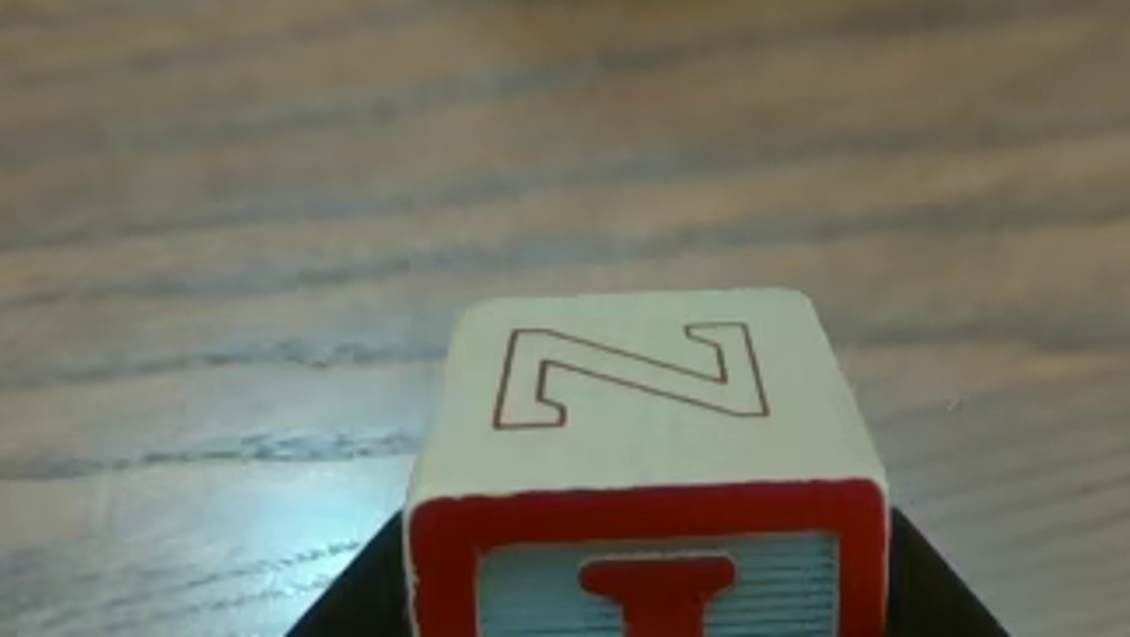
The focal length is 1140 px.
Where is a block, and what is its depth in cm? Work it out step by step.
Pixel: (645, 526)
Opposite edges: (407, 540), (886, 540)
Span in pixels = 886 − 407 = 479 px
True span ≈ 3.0 cm
Distance = focal length × true span ÷ span in pixels = 1140 × 3.0 ÷ 479 = 7.1 cm
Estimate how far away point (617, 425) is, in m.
0.077
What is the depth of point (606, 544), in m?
0.070
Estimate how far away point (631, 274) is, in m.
0.170
